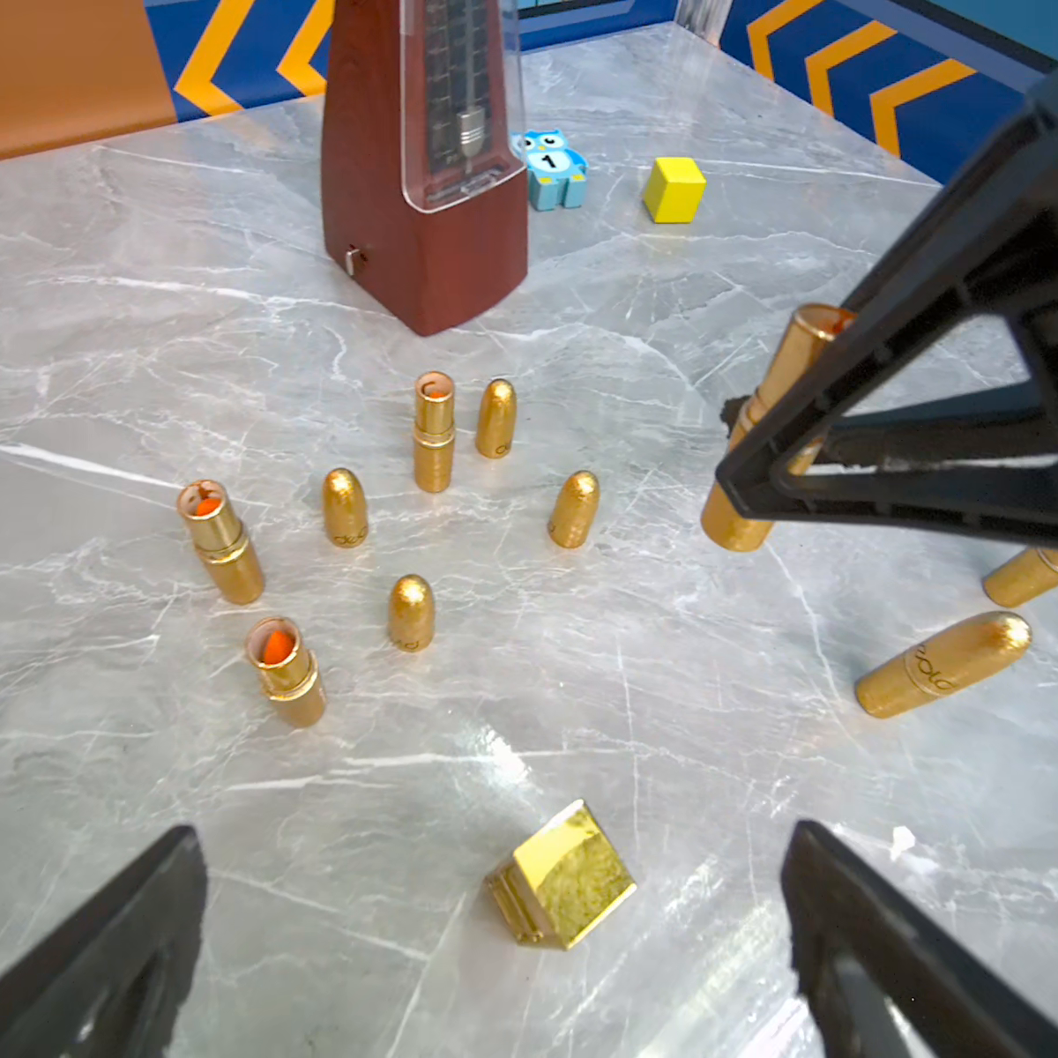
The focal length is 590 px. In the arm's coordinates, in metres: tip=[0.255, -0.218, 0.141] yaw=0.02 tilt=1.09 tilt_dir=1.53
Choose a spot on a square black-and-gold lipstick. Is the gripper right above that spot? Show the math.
Square black-and-gold lipstick: pixel (560, 875)
Spot straight below the gripper: (452, 911)
Offset right in the picture ≈ 0.021 m
Offset up in the picture ≈ 0.003 m
Picture right, in the arm's axes = (cos(yaw), sin(yaw)) = (cos(0.02), sin(0.02)) = (1.000, 0.020)
Picture up, in the arm's axes = (-sin(yaw), cos(yaw)) = (-0.020, 1.000)
Move = offset right · picture right + offset up · picture up = 0.021 · (1.000, 0.020) + 0.003 · (-0.020, 1.000) = (0.021, 0.003) m
New position = tip + move = (0.255, -0.218) + (0.021, 0.003) = (0.276, -0.215) m
Distance to move = √(0.021² + 0.003²) = 0.021 m
Lined up (within 0.02 m)? 0.021 ≥ 0.02, so no
